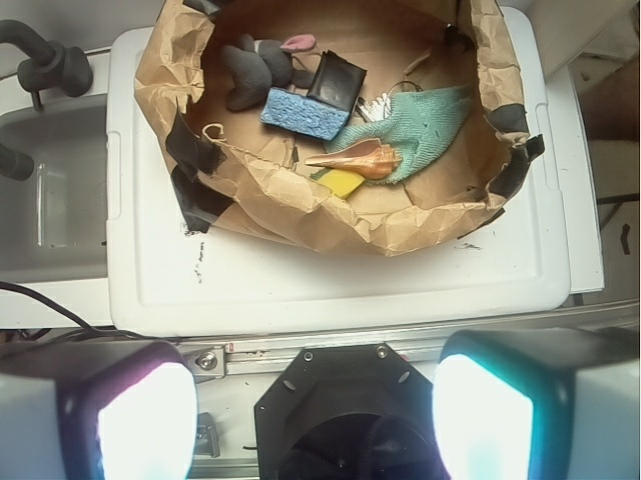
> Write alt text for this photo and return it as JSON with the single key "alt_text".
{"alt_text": "An open brown paper bag holding a seashell, sponges, a teal cloth and a gray plush toy, on a white plastic surface next to a sink."}
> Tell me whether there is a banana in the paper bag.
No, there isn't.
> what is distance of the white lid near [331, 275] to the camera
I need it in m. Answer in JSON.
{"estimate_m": 0.281}
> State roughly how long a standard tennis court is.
A standard tennis court is about 23.8 meters (78 feet) long.
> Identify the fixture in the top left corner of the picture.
It is a dark faucet beside a gray sink.
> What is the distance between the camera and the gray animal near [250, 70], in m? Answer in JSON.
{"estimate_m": 0.252}
